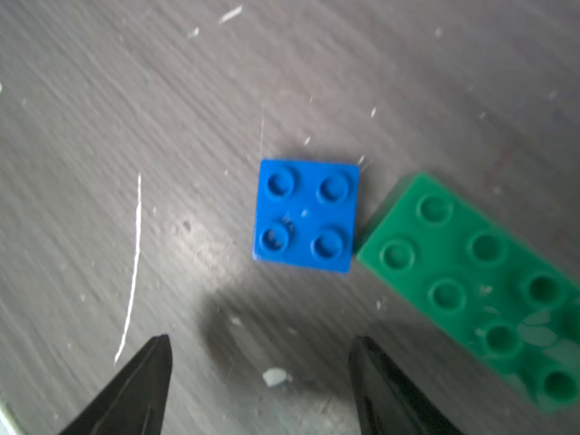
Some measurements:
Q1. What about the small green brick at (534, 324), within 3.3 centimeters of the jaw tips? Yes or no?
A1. No.

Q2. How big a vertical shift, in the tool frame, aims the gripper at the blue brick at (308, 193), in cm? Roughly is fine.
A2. Up by 5 centimeters.

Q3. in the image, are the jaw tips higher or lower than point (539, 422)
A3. Higher.

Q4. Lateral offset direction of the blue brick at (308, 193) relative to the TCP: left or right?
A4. Right.

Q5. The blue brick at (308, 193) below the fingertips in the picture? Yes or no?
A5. No.

